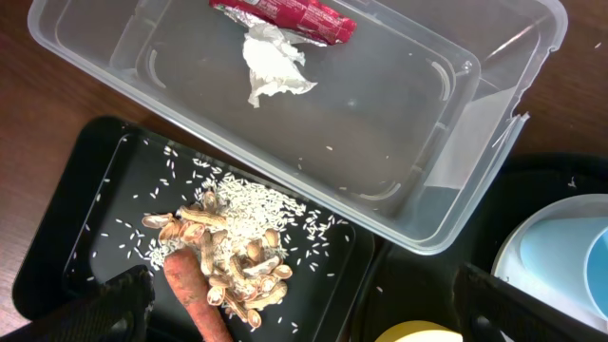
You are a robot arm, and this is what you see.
In gripper terms, how much left/right and up/down until the tool tip points at the tissue seen at <271, 62>?
a: 2.8 centimeters left, then 4.1 centimeters up
b: 2.8 centimeters left, then 4.1 centimeters down
c: 2.8 centimeters right, then 4.1 centimeters up
d: 2.8 centimeters right, then 4.1 centimeters down
a
how much do we shift the wrist sideways to center the fingers on the black tray seen at <85, 199>
a: 21.0 centimeters right
b: 21.0 centimeters left
b
How much more must the gripper move forward for its fingers to be level with the tissue seen at <271, 62>?
a: 20.4 centimeters
b: 5.4 centimeters
c: 13.1 centimeters
d: 8.4 centimeters
a
Question for the scene: gripper goes 40 centimeters ahead in its facing direction — is the black tray seen at <85, 199> still beyond it?
a: Yes
b: No
b
